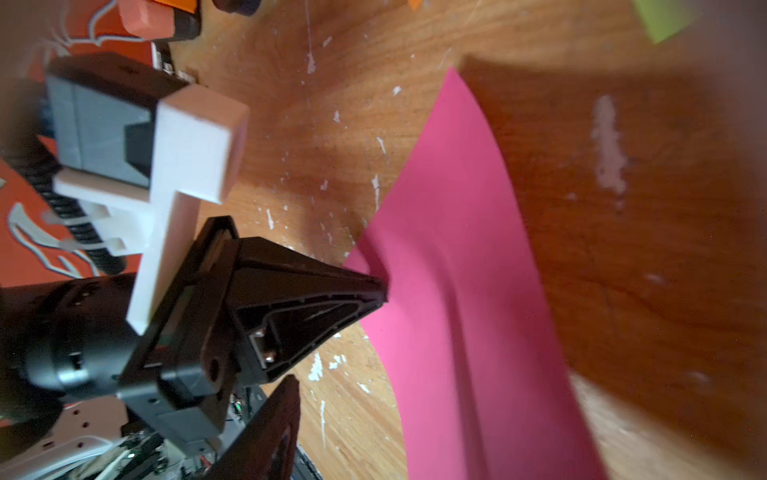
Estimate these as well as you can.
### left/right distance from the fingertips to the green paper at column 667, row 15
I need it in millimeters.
Approximately 77 mm to the right.

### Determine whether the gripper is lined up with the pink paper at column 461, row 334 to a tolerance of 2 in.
yes

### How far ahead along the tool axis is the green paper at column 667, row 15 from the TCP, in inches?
Still 1.0 in.

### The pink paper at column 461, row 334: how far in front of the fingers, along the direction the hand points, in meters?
Around 0.029 m forward.

